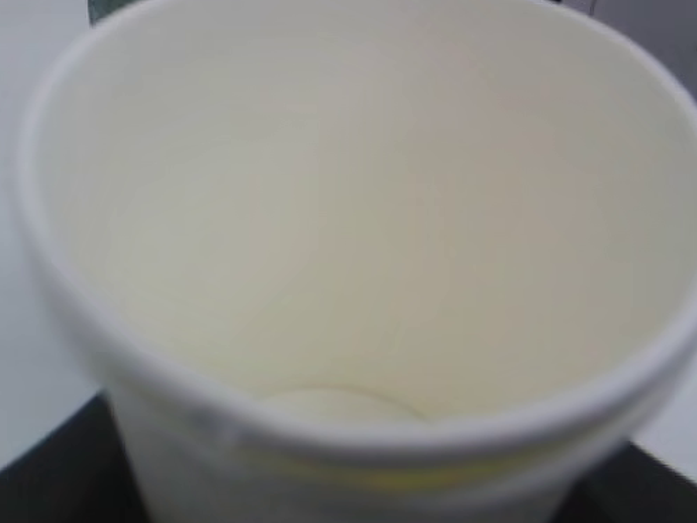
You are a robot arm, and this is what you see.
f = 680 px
Looking through the camera, pixel (54, 337) is about 24 cm away.
Looking at pixel (42, 50) and pixel (36, 372), the one further back is pixel (42, 50).
Looking through the camera, pixel (52, 24) is about 47 cm away.
distance from pixel (42, 50) to pixel (0, 63) is roughly 3 cm
The 3D distance between pixel (36, 372) and pixel (52, 24) comes to 34 cm.
Relative to the camera, pixel (0, 63) sits at a depth of 41 cm.
